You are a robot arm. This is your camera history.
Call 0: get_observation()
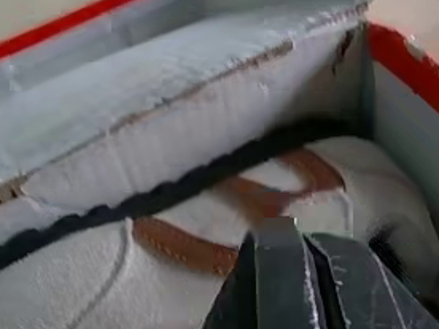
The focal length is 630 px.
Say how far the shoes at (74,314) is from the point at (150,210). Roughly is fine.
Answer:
~34 millimeters
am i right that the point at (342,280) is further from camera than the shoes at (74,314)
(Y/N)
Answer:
N
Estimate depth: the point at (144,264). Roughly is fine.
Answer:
~142 millimeters
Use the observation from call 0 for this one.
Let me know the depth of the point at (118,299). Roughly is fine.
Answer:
~137 millimeters
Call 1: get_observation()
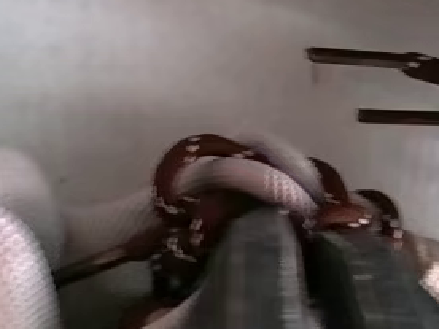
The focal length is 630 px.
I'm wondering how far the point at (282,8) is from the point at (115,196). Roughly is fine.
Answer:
~53 millimeters
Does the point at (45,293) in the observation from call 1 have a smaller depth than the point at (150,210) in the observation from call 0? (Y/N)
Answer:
Y
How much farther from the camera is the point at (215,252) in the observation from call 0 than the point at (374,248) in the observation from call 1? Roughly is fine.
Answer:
57 millimeters
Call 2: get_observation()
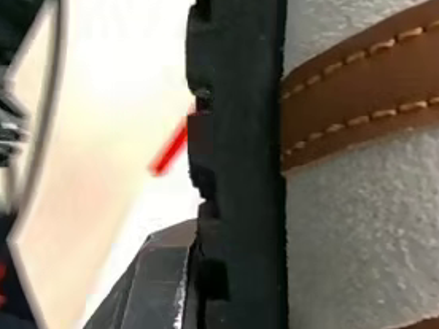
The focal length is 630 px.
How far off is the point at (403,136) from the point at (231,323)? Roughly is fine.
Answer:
~26 millimeters
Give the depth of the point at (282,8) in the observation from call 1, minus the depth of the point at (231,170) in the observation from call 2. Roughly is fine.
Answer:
72 millimeters
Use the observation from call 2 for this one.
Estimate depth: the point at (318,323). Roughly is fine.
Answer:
~60 millimeters
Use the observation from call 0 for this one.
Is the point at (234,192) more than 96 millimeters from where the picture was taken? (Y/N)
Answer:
Y
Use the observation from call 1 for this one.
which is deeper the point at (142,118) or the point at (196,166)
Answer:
The point at (142,118)
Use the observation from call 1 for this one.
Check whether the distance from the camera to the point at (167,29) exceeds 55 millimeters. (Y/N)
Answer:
Y
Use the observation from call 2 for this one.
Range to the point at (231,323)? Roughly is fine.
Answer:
~64 millimeters
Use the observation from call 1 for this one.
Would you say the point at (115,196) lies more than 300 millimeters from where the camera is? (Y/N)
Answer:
N
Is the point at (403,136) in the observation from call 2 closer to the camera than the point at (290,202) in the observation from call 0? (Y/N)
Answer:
Y
